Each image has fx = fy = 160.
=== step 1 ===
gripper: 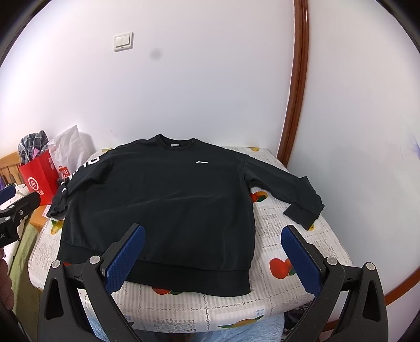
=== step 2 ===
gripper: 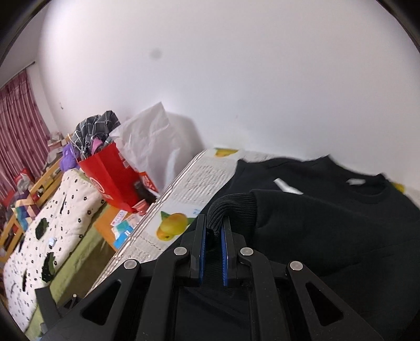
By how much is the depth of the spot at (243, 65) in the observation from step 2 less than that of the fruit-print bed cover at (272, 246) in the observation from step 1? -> 65 mm
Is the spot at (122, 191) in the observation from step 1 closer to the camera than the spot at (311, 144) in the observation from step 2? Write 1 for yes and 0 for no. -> 0
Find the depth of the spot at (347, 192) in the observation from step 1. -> 424 mm
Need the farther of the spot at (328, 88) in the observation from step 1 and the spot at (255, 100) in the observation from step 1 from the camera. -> The spot at (255, 100) in the observation from step 1
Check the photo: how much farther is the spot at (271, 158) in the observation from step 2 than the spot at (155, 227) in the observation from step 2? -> 95 mm
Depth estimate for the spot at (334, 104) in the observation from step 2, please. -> 238 mm
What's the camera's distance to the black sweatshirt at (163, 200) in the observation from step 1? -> 408 mm
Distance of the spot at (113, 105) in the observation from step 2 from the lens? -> 597 mm
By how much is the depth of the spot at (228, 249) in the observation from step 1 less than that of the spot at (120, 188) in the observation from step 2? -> 204 mm
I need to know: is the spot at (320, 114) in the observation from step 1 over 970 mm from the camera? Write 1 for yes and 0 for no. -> 0
